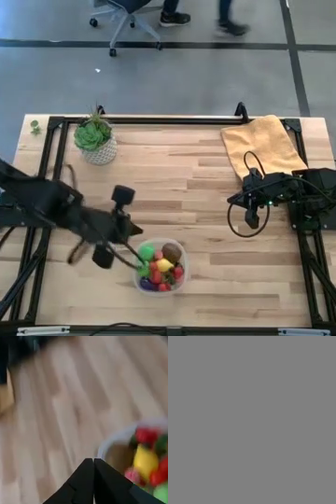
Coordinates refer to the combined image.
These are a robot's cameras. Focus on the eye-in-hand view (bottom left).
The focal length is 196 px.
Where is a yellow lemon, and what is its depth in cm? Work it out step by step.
Position in the image: (146, 460)
Opposite edges: (138, 473), (151, 449)
Size in pixels = √((151 - 138)² + (473 - 449)²) = 27 px
True size ≈ 4.6 cm
Distance from the camera = focal length × true size / size in pixels = 196 × 4.6 / 27 = 33.4 cm
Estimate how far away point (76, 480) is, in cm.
7.7
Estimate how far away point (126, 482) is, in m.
0.076
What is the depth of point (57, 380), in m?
0.513
